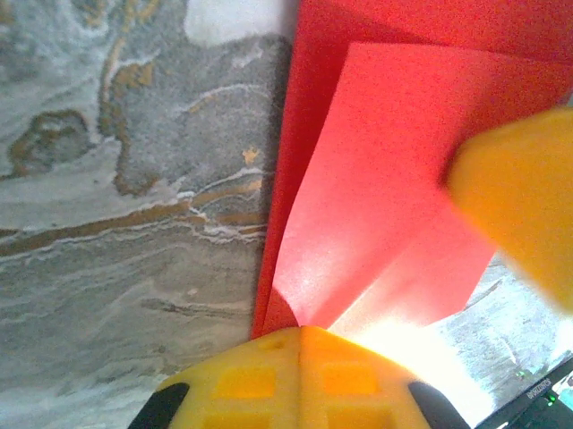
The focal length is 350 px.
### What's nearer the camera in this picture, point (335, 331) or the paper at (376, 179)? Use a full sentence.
Of point (335, 331) and the paper at (376, 179), the one in front from the camera's view is the paper at (376, 179).

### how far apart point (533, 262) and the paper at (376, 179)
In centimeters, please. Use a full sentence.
The estimated distance from the paper at (376, 179) to point (533, 262) is 3.6 centimeters.

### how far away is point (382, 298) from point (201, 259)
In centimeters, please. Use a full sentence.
Point (201, 259) and point (382, 298) are 6.2 centimeters apart.

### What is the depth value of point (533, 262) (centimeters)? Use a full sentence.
The distance between the camera and point (533, 262) comes out to 7.1 centimeters.

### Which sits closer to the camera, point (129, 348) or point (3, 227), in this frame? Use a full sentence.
Between point (129, 348) and point (3, 227), the one closer to the camera is point (3, 227).

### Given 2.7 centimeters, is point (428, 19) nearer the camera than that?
no

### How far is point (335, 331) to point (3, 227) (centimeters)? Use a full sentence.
The straight-line distance between point (335, 331) and point (3, 227) is 8.1 centimeters.

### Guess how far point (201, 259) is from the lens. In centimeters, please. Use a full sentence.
The estimated depth of point (201, 259) from the camera is 6.4 centimeters.

